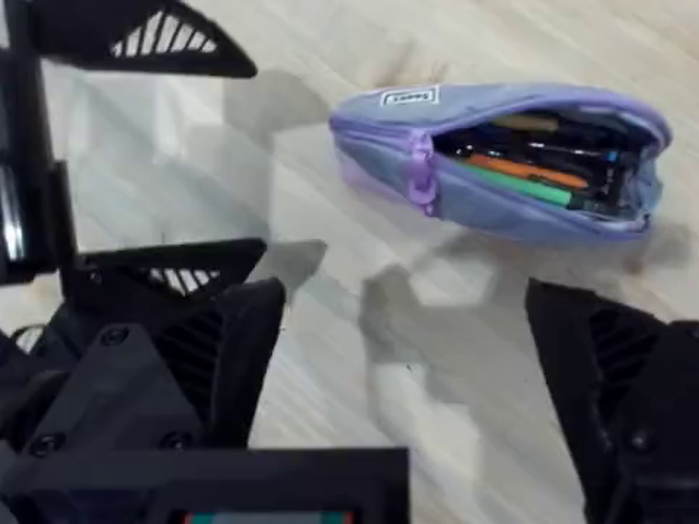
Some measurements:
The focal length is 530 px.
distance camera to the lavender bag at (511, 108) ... 286mm
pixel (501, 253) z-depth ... 390mm
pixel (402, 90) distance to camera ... 357mm
